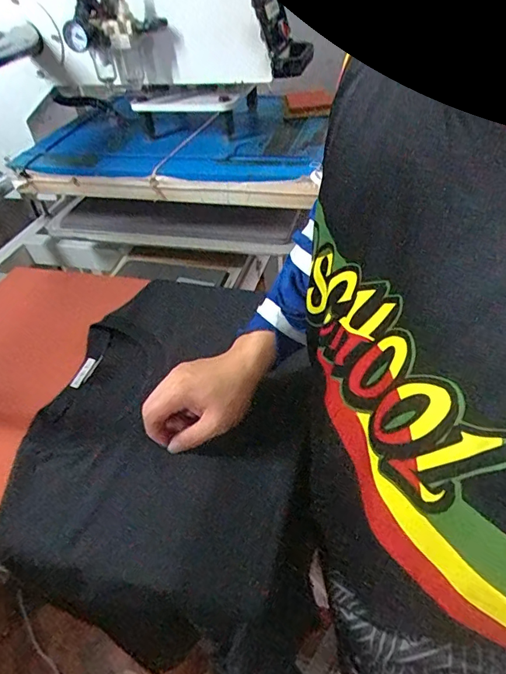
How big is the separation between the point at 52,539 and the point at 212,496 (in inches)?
5.97

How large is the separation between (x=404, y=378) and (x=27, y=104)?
1128 millimetres

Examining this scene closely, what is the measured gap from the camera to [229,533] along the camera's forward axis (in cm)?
45.3

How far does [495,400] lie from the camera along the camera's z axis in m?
0.176

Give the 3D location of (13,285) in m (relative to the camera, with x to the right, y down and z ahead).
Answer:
(-0.413, -0.088, 0.789)

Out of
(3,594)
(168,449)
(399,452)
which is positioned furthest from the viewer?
(3,594)

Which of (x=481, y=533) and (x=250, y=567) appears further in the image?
(x=250, y=567)

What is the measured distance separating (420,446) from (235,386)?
25.8 cm

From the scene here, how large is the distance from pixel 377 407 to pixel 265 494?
23.4 centimetres

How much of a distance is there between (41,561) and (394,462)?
346 mm

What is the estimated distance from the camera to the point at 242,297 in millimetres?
909

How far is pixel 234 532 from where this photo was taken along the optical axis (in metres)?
0.454

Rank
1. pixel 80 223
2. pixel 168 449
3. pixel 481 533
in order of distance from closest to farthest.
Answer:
pixel 481 533, pixel 168 449, pixel 80 223

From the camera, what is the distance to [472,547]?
0.730 ft

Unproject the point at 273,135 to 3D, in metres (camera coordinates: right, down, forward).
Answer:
(0.035, -0.351, 0.793)

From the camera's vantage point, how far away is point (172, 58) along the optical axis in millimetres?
714

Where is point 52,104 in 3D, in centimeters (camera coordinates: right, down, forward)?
(-40.6, -47.2, 91.7)

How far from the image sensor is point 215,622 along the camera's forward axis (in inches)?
16.55

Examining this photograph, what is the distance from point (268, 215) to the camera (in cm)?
82.5

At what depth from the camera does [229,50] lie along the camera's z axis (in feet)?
2.281

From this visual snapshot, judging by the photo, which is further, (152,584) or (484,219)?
(152,584)

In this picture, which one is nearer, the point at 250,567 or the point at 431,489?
the point at 431,489

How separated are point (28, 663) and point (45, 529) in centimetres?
102.5
